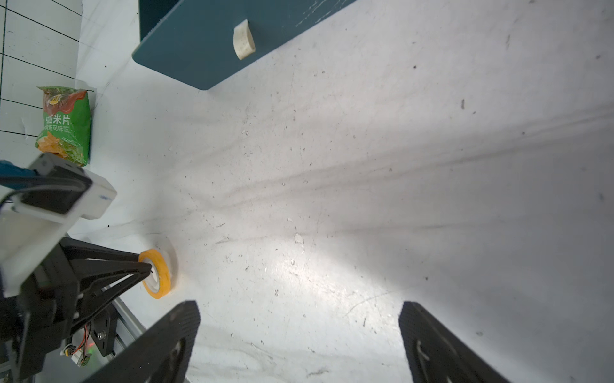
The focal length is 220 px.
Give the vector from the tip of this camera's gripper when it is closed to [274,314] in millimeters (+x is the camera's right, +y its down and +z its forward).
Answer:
(-21, 44, 82)

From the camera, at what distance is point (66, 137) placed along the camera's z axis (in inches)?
15.64

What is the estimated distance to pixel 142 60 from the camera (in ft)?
0.574

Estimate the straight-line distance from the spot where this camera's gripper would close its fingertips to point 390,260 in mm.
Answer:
69

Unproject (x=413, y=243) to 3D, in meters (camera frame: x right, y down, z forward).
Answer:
(0.067, 0.029, 0.127)

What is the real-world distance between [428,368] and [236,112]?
8.44 inches

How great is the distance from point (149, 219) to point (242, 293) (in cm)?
18.3

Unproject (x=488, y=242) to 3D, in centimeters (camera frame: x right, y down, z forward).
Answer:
(9.7, 2.4, 11.0)

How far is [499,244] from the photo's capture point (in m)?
0.107

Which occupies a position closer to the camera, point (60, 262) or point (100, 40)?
point (60, 262)

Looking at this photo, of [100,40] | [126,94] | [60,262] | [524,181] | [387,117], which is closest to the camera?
[524,181]

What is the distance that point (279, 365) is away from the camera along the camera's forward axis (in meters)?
0.173

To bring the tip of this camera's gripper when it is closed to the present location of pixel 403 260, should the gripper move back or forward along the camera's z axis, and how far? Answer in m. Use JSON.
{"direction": "forward", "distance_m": 0.034}

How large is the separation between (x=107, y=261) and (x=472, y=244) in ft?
0.962

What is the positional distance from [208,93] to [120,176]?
22.9 centimetres

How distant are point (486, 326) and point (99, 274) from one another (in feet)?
0.944

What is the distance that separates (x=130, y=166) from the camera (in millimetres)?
324

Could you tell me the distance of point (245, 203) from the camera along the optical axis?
0.649 ft

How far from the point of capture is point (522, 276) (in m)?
0.103

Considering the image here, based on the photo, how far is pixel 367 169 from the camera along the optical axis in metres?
0.142

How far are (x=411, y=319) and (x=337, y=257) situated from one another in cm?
6.5

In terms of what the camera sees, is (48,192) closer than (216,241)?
Yes

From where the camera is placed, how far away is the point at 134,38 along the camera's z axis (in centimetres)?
33.2

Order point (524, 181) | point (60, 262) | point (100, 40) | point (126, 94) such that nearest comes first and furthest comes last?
1. point (524, 181)
2. point (60, 262)
3. point (126, 94)
4. point (100, 40)

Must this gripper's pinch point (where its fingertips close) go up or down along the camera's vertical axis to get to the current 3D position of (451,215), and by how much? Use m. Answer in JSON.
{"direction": "up", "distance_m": 0.038}

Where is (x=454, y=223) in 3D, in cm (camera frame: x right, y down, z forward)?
(8.5, 1.6, 11.7)

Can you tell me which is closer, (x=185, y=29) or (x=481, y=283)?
(x=481, y=283)
